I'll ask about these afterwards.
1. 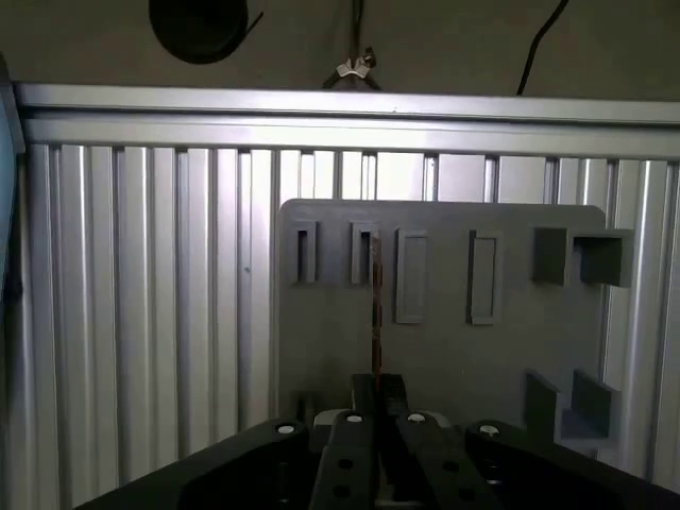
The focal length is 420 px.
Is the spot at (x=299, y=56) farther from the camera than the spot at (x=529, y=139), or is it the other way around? spot at (x=299, y=56)
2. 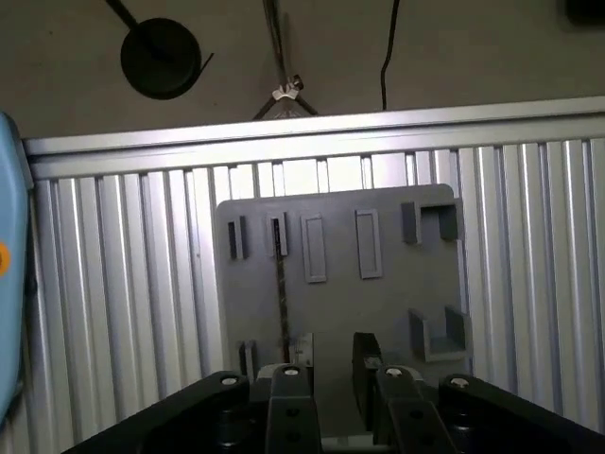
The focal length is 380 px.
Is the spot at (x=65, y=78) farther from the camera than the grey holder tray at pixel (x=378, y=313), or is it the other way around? spot at (x=65, y=78)
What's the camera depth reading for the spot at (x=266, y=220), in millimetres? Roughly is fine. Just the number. 321
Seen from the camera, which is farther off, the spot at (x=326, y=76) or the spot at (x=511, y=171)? spot at (x=326, y=76)
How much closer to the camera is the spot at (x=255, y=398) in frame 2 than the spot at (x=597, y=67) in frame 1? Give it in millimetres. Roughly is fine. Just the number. 947
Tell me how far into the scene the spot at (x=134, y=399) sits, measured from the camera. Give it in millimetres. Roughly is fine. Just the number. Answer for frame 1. 275
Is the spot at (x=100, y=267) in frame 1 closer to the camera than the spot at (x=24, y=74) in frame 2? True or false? True
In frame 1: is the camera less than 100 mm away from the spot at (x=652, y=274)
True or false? False
